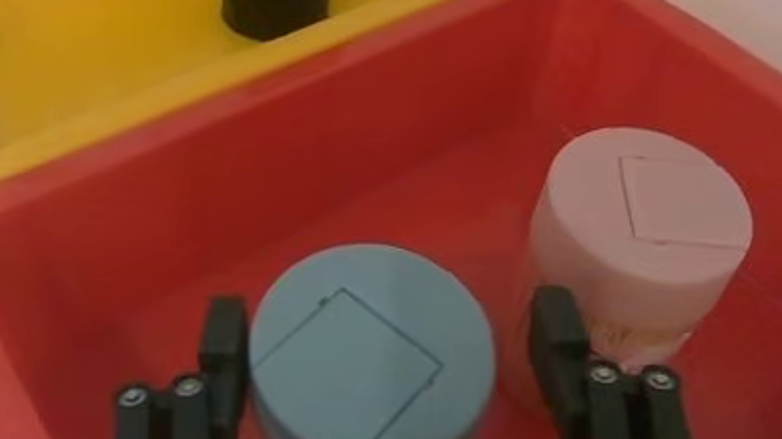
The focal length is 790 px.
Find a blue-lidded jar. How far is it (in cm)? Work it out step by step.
Location: (365, 359)
Edge pixels: (248, 366), (494, 349)
Size in the image = sqrt((494 - 248)**2 + (366 - 349)**2) = 247 px
True size ~ 5.1 cm
Distance = focal length * true size / size in the image = 790 * 5.1 / 247 = 16.3 cm
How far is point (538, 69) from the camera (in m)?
0.309
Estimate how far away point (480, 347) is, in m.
0.164
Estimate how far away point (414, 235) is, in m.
0.276
